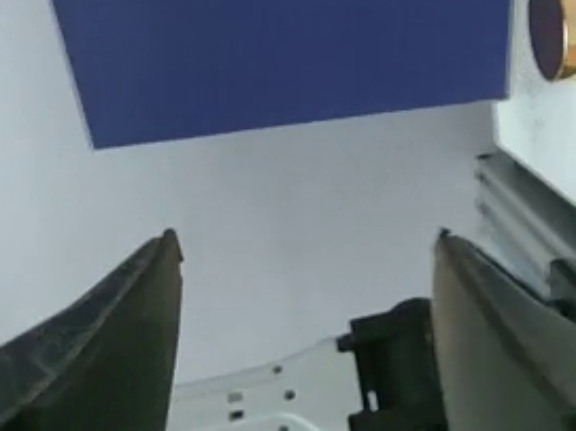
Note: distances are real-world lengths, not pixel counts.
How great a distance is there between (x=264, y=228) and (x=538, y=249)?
0.26 m

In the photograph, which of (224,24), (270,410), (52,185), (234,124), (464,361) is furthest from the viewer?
(52,185)

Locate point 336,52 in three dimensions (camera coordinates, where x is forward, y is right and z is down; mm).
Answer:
(579, 35, -116)

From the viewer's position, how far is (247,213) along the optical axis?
757 mm

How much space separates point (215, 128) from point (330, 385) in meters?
0.24

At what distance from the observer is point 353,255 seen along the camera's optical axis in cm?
77.7

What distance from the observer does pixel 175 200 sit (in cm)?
74.8

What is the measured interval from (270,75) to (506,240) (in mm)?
250

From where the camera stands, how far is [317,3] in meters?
0.55

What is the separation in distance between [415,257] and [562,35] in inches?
16.92

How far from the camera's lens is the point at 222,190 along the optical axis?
0.75m

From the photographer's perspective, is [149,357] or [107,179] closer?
[149,357]

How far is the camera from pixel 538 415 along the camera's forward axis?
79 mm

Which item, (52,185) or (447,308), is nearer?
(447,308)

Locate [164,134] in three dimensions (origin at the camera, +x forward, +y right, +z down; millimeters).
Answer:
(611, -90, -60)

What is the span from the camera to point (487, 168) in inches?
28.37

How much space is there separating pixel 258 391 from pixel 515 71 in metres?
0.31

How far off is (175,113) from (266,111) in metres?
0.07

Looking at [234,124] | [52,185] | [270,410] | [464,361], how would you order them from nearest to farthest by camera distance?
1. [464,361]
2. [270,410]
3. [234,124]
4. [52,185]

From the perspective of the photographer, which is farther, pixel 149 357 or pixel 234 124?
pixel 234 124

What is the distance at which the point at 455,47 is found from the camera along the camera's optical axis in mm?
589

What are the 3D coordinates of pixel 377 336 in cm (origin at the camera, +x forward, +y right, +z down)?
(45.9, 4.9, 6.5)

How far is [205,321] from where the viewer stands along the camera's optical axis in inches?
31.03
